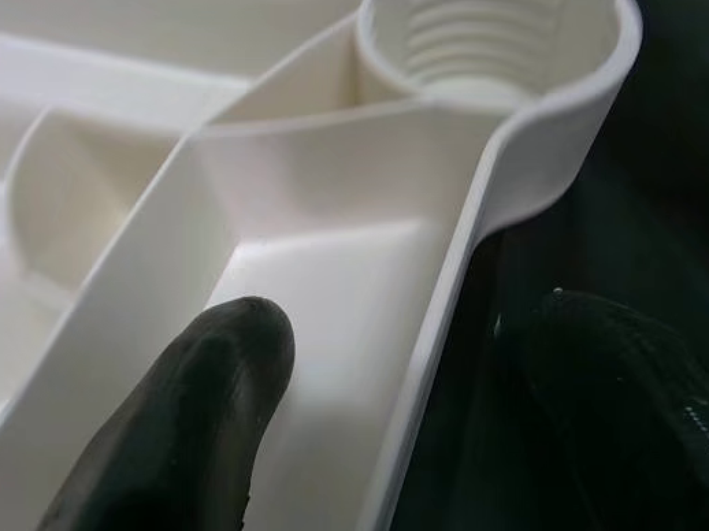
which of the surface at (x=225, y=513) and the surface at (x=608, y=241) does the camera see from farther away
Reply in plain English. The surface at (x=608, y=241), I'd say.
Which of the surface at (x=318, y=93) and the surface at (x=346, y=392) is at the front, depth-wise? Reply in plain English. The surface at (x=346, y=392), it seems.
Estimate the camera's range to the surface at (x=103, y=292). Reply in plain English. 0.099 m or so.
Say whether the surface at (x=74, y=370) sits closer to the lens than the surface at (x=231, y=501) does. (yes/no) No.
